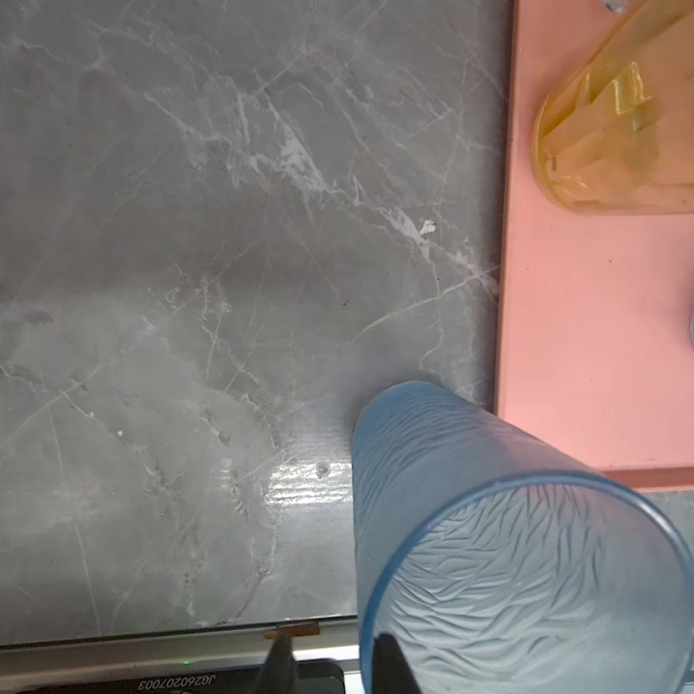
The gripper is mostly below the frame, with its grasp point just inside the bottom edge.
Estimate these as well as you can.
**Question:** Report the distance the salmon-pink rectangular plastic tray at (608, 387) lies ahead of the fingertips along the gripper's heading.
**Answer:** Approx. 0.154 m

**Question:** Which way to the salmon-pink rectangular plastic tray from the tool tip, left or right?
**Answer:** Right

